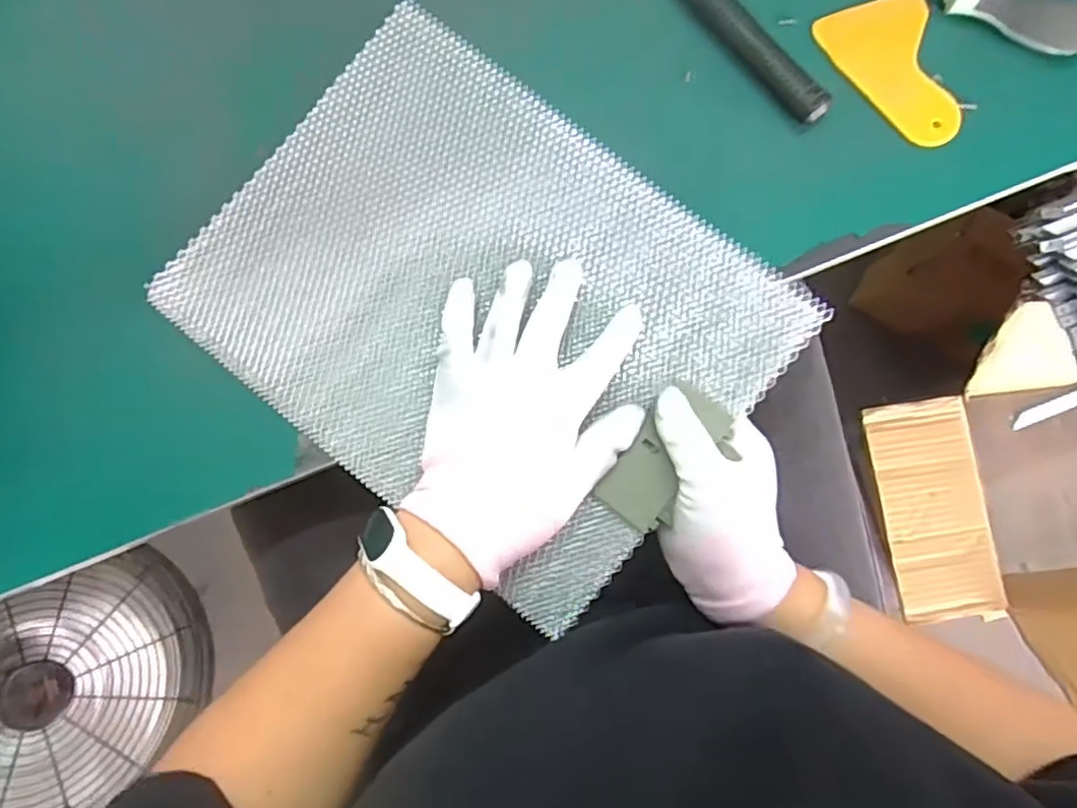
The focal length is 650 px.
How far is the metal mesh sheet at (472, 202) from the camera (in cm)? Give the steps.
Edge pixels: (235, 192), (642, 537)
Actual size ≈ 32.7 cm
Apparent size = √((642 - 235)² + (537 - 192)²) = 534 px
Distance = focal length · actual size / apparent size = 650 · 32.7 / 534 = 39.8 cm
